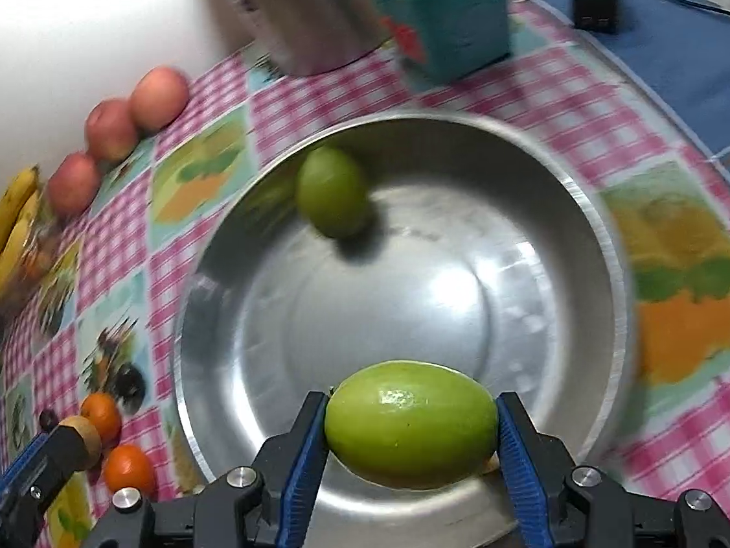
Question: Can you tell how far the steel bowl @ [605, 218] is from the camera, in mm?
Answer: 155 mm

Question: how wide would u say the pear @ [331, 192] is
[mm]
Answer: 41 mm

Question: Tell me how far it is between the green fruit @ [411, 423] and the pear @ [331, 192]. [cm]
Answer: 14.1 cm

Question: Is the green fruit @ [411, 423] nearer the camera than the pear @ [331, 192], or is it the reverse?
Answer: the green fruit

